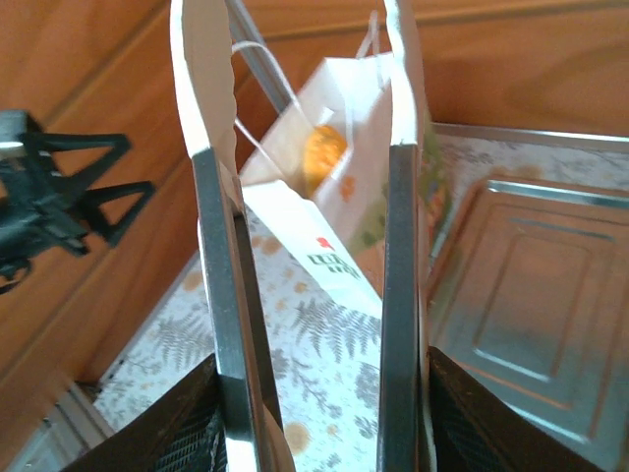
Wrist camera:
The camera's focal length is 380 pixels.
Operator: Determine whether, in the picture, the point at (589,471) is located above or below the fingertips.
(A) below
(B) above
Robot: A
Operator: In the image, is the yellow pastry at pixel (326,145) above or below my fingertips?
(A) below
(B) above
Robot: B
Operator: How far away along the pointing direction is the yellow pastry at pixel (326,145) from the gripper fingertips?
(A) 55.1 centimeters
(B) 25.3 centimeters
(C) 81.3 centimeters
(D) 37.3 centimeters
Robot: D
